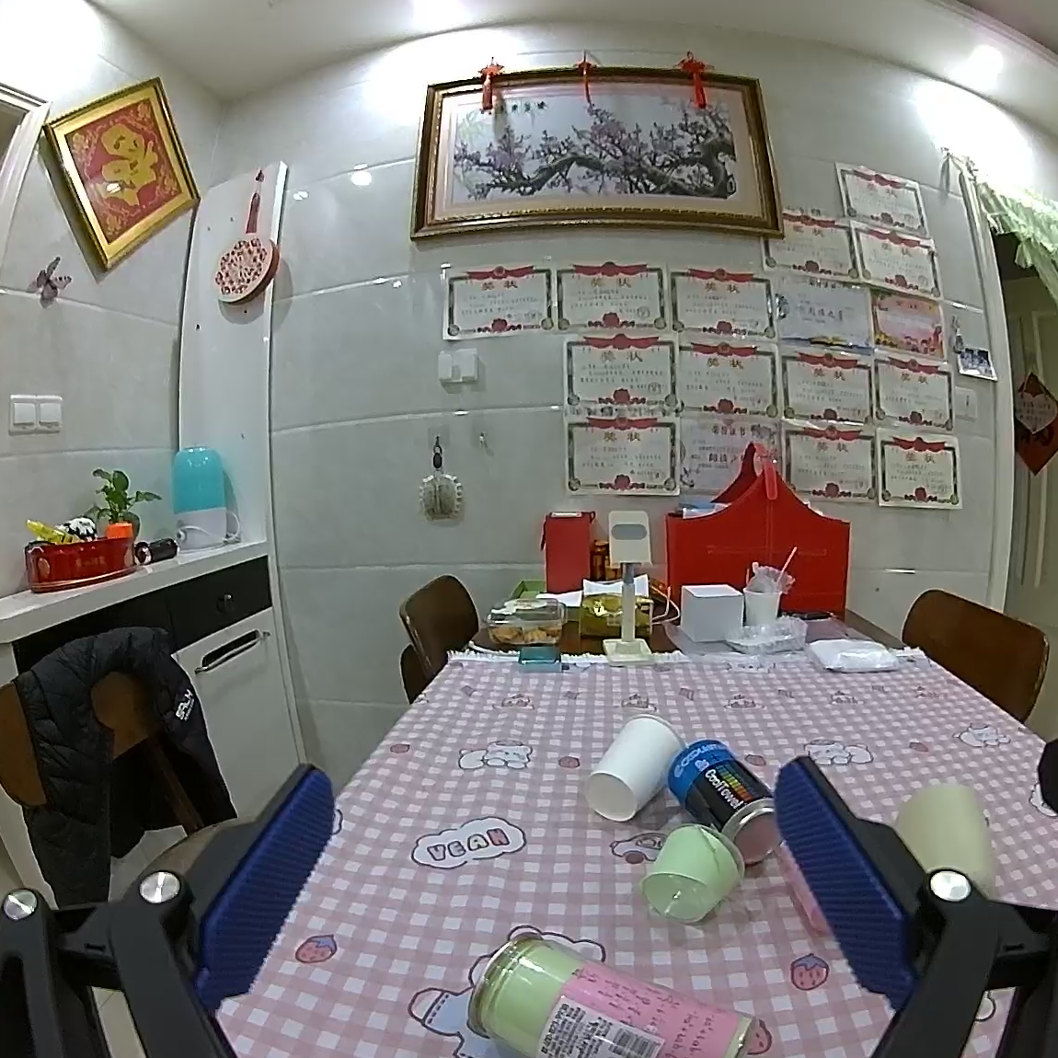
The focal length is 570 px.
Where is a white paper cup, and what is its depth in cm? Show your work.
Location: (630, 765)
Opposite edges: (606, 750), (663, 788)
Apparent size = √((663 − 606)² + (788 − 750)²) = 69 px
Real size ≈ 6.1 cm
Depth = focal length × real size ÷ apparent size = 570 × 6.1 ÷ 69 = 50.4 cm
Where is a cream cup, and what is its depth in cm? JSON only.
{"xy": [944, 830], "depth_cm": 30.0}
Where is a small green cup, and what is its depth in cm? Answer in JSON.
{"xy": [690, 871], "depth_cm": 33.1}
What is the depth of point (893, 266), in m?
1.119
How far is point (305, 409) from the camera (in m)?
1.372
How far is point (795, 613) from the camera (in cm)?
116.6
